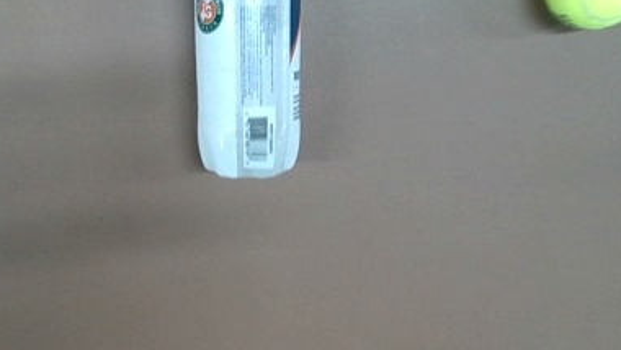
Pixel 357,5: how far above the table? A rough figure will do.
0 centimeters
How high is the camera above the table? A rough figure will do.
50 centimeters
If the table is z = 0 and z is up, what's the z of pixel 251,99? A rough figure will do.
7 centimeters
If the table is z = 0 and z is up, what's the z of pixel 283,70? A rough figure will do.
7 centimeters
